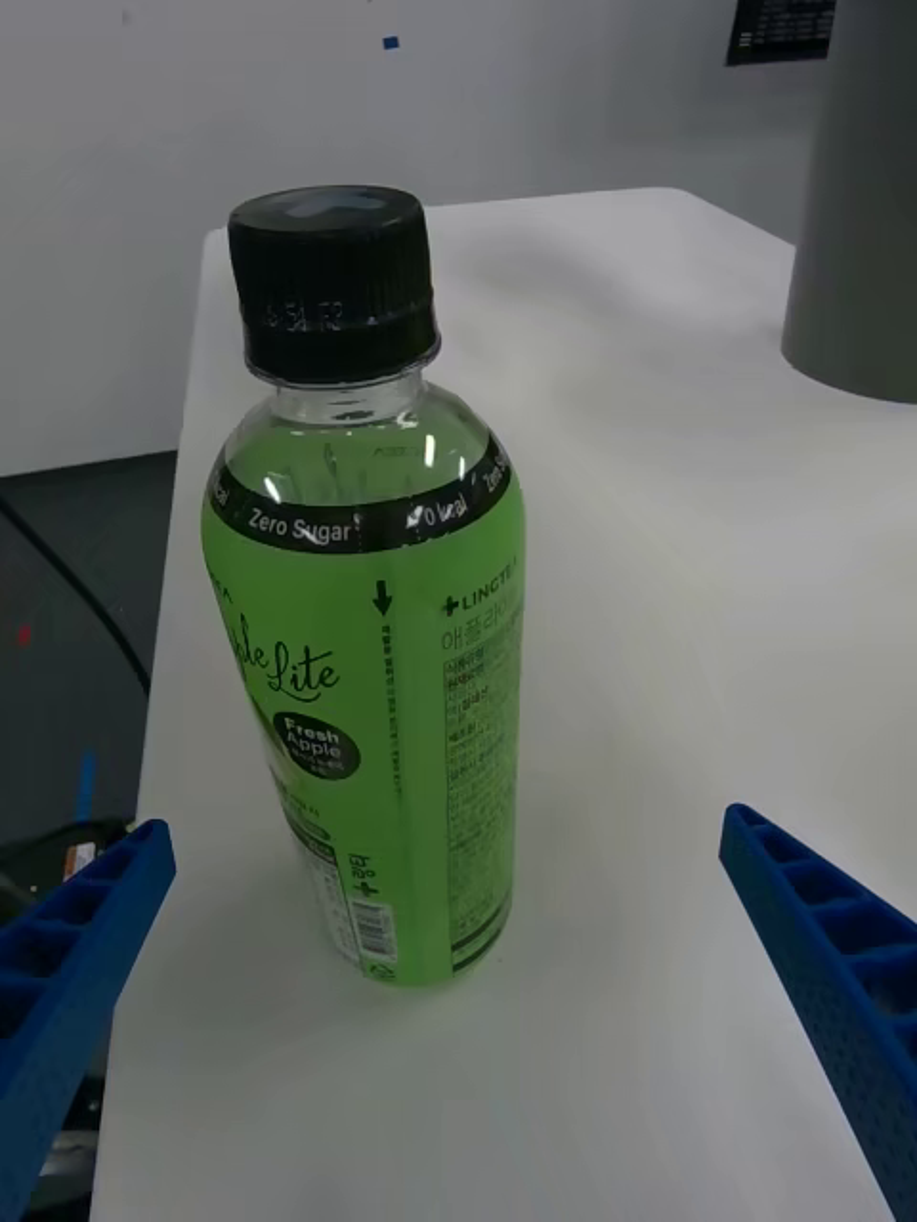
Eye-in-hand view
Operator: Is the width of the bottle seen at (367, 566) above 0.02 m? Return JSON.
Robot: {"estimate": true}
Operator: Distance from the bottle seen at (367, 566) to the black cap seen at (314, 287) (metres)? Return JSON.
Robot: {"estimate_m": 0.042}
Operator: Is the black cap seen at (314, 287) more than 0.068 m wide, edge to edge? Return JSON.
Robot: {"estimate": false}
